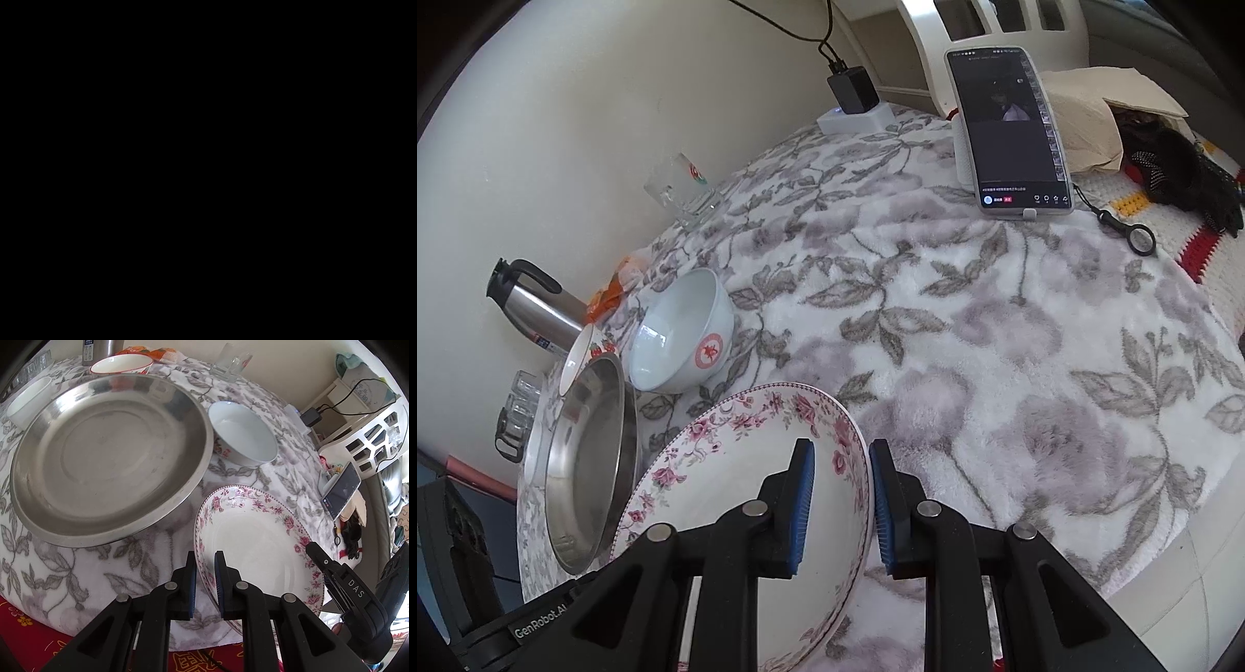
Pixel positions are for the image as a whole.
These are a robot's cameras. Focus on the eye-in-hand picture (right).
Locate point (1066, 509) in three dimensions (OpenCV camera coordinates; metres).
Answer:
(0.112, 0.070, 0.114)

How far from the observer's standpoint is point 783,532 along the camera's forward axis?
0.075m

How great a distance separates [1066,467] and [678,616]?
0.551ft

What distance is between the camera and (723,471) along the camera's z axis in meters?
0.196

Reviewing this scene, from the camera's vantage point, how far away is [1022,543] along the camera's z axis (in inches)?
2.39

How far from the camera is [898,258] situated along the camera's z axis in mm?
222

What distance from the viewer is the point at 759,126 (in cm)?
46.9

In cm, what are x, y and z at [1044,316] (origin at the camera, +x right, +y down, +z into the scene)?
(12.2, -2.8, 15.7)

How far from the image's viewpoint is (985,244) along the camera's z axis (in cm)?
19.4

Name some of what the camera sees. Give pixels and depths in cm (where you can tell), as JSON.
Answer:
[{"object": "propped phone", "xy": [1012, 129], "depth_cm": 16.1}, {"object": "plate", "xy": [739, 481], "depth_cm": 18.8}, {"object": "steel thermos", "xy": [536, 306]}, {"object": "charger", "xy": [854, 103], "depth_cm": 31.9}]

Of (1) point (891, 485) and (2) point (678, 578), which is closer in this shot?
(2) point (678, 578)

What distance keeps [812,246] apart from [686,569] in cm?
26.0

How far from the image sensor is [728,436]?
0.662 feet

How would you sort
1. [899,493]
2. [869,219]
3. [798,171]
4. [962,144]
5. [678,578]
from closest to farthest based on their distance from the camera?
[678,578]
[899,493]
[962,144]
[869,219]
[798,171]

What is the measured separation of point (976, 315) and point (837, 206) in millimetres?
186

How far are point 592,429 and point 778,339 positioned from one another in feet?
0.867

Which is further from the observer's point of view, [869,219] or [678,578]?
[869,219]

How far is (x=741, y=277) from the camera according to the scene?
303 mm
